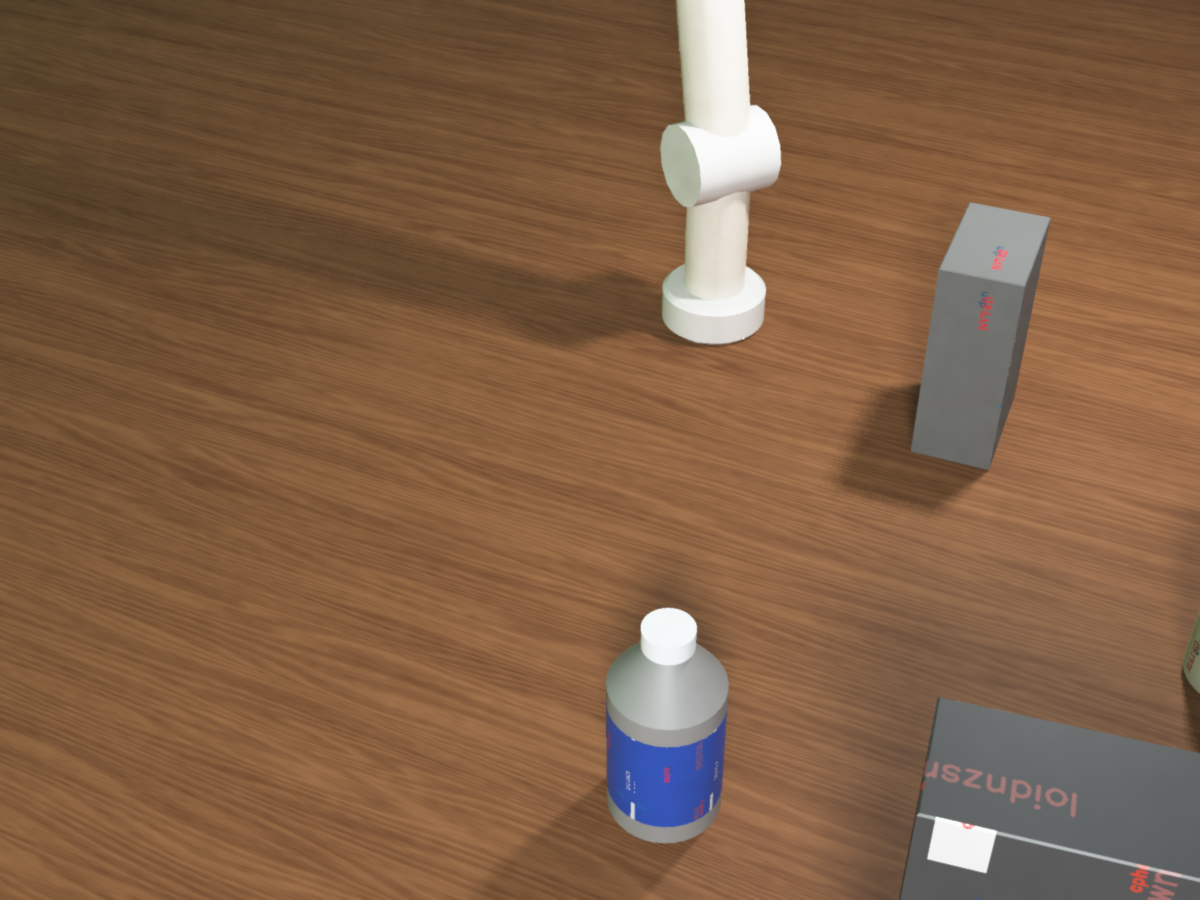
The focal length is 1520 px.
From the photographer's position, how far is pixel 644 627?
81.7 centimetres

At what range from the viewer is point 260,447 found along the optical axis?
1.169 meters

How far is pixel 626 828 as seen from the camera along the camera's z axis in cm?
88.5

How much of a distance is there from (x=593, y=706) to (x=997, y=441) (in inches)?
15.63

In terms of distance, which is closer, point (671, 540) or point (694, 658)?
point (694, 658)

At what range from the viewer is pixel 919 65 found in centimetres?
169.1

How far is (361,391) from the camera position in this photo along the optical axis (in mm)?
1224

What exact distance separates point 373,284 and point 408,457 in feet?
0.821

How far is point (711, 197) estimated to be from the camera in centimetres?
118.9

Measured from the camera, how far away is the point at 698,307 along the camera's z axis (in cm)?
125.2

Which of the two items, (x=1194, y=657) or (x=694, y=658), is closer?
(x=694, y=658)

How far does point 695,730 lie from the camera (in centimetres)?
82.2

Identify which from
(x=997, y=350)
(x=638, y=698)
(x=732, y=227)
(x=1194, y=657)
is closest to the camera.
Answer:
(x=638, y=698)

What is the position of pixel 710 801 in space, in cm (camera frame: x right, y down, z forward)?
(6.4, 20.2, 87.3)

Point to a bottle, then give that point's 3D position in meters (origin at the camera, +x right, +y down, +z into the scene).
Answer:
(665, 731), at (0.035, 0.152, 0.818)

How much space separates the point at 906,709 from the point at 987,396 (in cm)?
26.3

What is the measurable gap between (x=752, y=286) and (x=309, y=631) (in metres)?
0.489

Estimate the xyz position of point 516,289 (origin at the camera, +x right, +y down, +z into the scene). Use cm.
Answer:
(-7.4, -14.2, 134.0)
